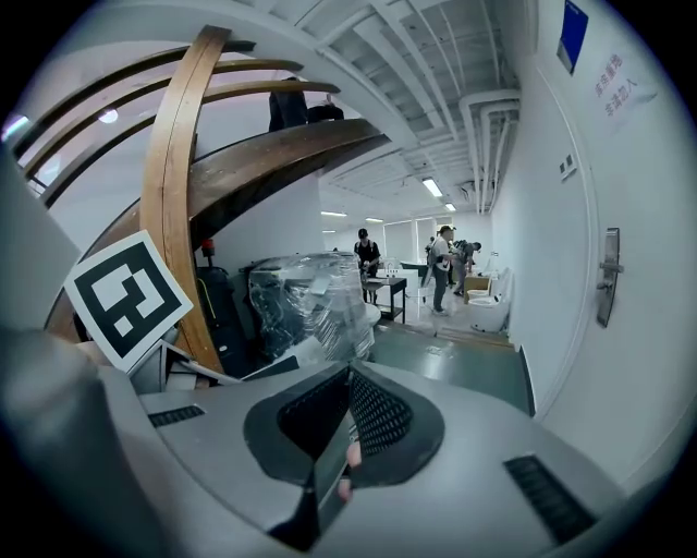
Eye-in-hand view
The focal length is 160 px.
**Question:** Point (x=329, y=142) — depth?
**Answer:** about 0.89 metres

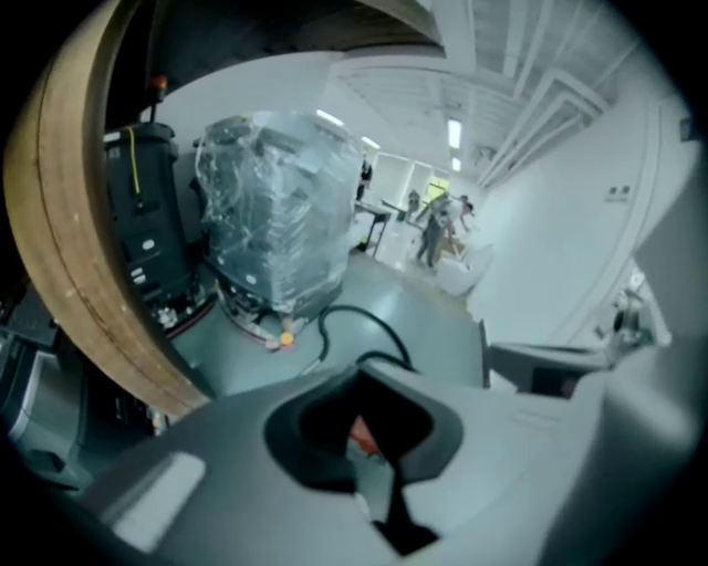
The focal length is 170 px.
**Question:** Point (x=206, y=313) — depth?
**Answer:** about 0.84 metres

